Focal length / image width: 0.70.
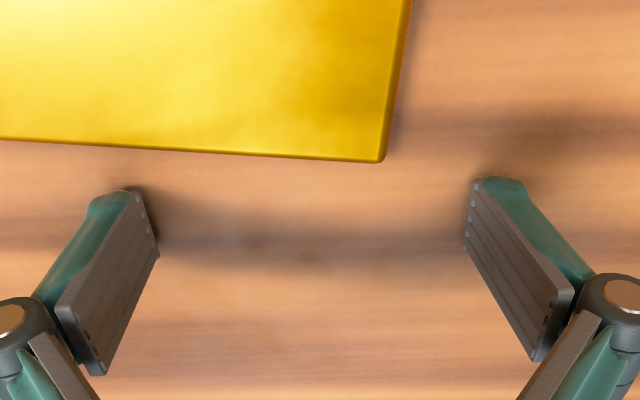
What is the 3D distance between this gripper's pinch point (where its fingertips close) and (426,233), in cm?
3.6

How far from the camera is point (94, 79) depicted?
0.105 metres

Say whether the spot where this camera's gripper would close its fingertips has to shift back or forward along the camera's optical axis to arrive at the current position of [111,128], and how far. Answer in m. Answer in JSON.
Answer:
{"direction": "back", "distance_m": 0.024}

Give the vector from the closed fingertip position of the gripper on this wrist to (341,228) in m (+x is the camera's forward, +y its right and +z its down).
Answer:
(0.003, 0.009, 0.004)

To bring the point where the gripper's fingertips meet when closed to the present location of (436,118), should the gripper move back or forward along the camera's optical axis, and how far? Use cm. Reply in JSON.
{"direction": "back", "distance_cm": 1.8}

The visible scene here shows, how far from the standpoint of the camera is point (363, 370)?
18.1 centimetres

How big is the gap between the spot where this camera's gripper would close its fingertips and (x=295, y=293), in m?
0.035

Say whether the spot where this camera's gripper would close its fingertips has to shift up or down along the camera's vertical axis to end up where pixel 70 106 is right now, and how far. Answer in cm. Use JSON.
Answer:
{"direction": "up", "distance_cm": 2.7}

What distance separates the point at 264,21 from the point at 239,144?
3.1 centimetres

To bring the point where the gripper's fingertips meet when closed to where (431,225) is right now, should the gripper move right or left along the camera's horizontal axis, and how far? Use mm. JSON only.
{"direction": "right", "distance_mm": 36}

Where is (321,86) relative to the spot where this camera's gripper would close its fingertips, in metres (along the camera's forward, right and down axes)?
(-0.031, 0.003, -0.031)

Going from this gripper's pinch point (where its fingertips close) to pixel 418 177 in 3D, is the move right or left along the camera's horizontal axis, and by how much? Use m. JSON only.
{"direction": "right", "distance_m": 0.030}

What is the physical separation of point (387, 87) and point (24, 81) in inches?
3.33

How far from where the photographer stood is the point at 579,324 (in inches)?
3.34

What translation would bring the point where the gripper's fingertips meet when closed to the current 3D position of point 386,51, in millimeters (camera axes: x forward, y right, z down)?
(-36, 17, -37)

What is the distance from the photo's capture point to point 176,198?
13.4 centimetres

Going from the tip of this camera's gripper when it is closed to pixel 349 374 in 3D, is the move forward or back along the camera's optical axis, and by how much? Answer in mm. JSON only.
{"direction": "forward", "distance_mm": 47}

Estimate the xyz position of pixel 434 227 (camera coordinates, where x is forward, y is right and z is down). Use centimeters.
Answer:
(13.9, 3.5, 0.8)

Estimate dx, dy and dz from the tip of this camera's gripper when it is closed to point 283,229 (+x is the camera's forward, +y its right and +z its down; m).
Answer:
(0.004, -0.009, 0.005)

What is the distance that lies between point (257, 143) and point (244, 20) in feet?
0.097
